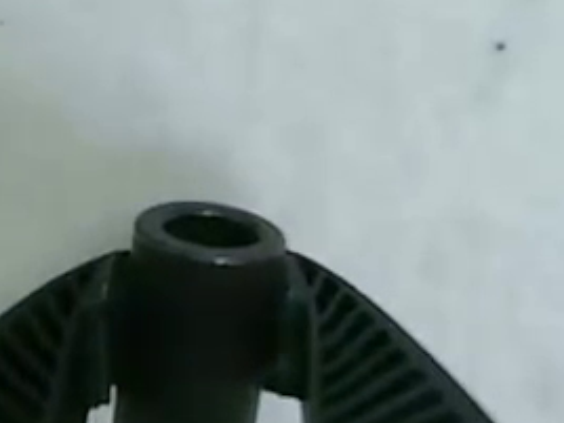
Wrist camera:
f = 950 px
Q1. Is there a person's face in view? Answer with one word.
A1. No

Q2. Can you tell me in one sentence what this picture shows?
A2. A black hollow cylinder sits between two dark, ribbed gripper fingers in front of a pale, mostly plain surface with a small dark speck.

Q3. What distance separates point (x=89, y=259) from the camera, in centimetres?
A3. Approx. 12.6 cm.

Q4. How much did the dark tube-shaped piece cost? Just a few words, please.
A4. Can't tell from the photo.

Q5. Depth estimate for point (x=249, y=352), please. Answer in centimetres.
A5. Approx. 11.6 cm.

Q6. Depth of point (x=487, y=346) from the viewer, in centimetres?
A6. Approx. 14.1 cm.

